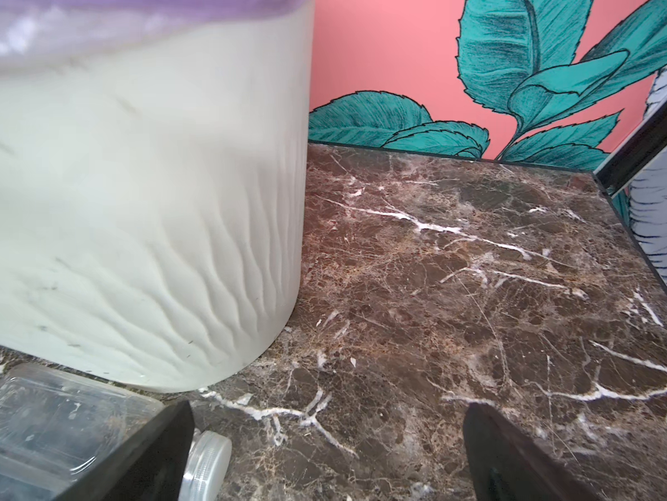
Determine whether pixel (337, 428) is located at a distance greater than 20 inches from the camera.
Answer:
no
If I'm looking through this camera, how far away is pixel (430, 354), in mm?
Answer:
It's 274 millimeters away.
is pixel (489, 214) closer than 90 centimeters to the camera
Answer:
yes
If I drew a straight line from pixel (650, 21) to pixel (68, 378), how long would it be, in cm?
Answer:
Best guess: 68.3 centimeters.
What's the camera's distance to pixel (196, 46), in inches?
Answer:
The depth is 2.8 inches.
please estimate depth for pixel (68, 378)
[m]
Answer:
Roughly 0.194 meters from the viewpoint.
